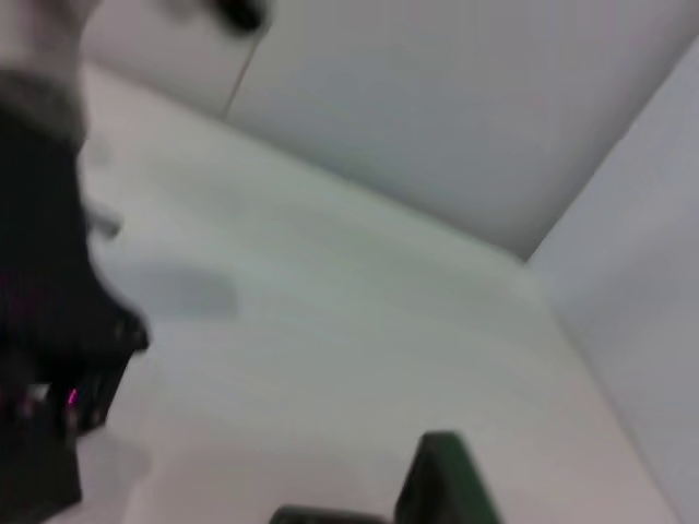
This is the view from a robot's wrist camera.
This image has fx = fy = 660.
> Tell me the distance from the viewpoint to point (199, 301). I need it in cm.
44.5 cm
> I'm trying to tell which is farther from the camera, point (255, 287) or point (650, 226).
Point (650, 226)
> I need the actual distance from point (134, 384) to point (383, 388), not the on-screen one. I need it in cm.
18.2 cm
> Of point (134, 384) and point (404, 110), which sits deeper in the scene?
Point (404, 110)
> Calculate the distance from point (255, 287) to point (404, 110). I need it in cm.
34.2 cm
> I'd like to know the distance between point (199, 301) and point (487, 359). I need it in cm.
27.2 cm
